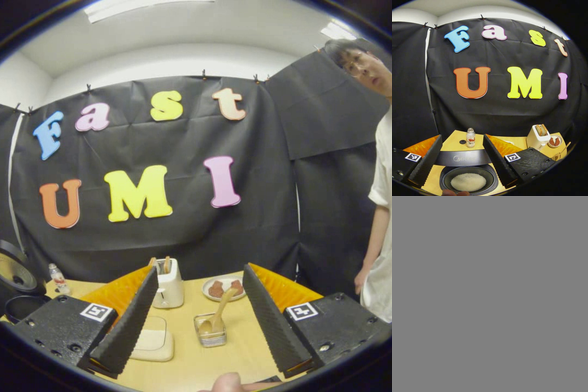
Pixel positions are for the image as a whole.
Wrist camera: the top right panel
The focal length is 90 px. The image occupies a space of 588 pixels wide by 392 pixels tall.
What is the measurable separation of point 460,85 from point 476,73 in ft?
0.60

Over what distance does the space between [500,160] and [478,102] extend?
0.66m

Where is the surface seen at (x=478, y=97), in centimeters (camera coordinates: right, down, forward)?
(-9.0, -0.9, 71.3)

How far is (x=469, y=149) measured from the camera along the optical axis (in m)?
0.48

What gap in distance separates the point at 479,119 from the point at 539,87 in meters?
0.62

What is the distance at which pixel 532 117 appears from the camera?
2.382 feet

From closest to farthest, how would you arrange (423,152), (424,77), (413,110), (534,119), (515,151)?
(423,152)
(515,151)
(413,110)
(424,77)
(534,119)

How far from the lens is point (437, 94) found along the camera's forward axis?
68.6 centimetres

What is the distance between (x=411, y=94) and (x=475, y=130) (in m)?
0.69

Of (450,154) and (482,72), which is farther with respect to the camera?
(482,72)

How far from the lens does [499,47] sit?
617 mm

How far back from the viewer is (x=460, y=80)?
68.6 cm

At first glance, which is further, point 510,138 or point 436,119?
point 436,119

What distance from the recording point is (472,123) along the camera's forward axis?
74.8cm

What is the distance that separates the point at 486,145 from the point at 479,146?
49.7 cm

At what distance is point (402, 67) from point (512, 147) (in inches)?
32.87

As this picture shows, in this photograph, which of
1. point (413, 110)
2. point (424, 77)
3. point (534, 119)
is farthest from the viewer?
point (534, 119)

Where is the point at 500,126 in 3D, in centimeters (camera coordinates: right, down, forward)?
(11.0, 29.1, 75.3)

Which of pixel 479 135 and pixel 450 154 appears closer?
pixel 450 154

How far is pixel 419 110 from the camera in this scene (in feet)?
1.88

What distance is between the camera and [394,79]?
0.33m

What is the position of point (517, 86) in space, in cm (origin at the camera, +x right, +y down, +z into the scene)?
(23.2, -10.4, 69.5)

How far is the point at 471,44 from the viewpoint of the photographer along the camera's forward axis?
614mm
